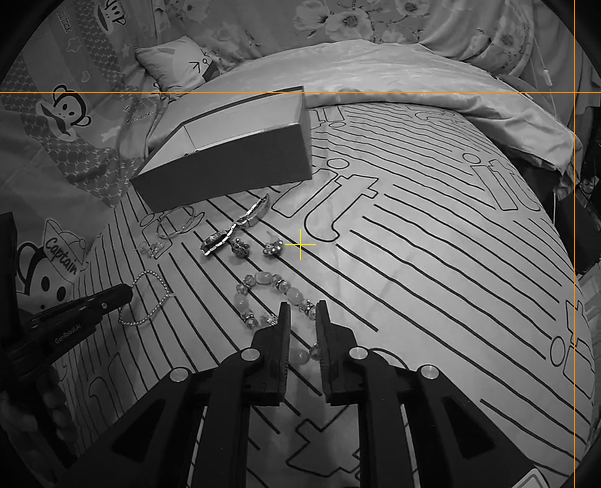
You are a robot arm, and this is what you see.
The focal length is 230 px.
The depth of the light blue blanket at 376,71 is 0.422m.
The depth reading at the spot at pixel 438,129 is 0.271m.
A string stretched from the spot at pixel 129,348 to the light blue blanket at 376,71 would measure 0.690m.
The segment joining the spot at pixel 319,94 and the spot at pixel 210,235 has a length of 0.328m.
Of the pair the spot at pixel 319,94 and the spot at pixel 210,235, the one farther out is the spot at pixel 319,94.
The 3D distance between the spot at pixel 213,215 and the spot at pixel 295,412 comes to 0.210m.
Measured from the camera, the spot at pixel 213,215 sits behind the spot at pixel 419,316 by 0.104m.
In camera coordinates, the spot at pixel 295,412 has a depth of 0.119m.
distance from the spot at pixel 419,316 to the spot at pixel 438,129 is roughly 0.292m
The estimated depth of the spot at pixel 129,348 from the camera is 0.165m.
